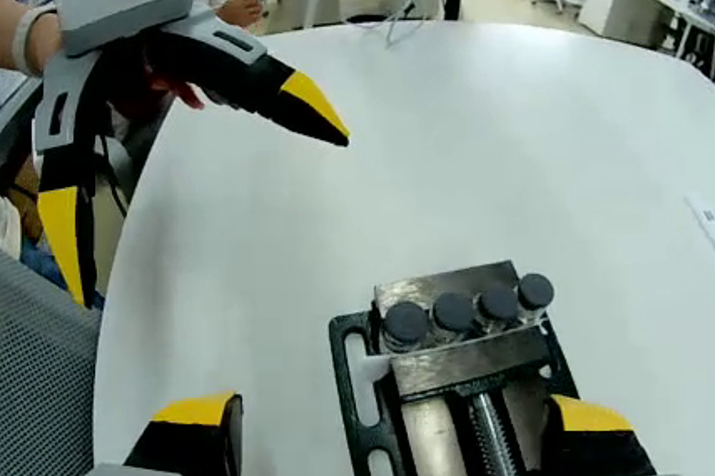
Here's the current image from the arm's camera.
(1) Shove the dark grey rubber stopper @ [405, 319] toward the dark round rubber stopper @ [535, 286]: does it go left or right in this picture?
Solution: Right.
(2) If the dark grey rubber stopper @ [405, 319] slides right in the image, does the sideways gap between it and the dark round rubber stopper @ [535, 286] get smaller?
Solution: Yes.
